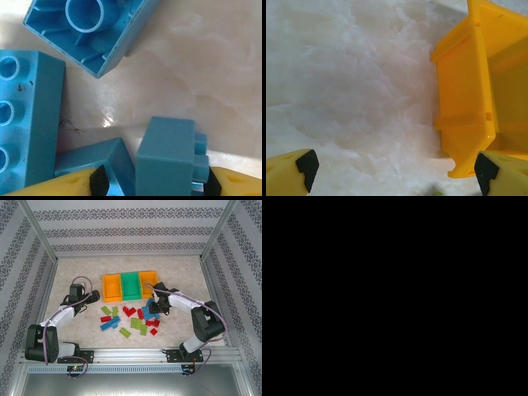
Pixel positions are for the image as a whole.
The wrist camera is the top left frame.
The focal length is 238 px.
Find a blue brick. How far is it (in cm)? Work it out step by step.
Position in the image: (168, 177)
Endpoints: (136, 174), (208, 174)
Apparent span = 208 - 136 = 72 px
Physical span ≈ 2.4 cm
Depth = focal length × physical span / apparent span = 238 × 2.4 / 72 = 7.9 cm
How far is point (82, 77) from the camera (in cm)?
10.7
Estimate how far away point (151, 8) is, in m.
0.085
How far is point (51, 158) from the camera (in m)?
0.096
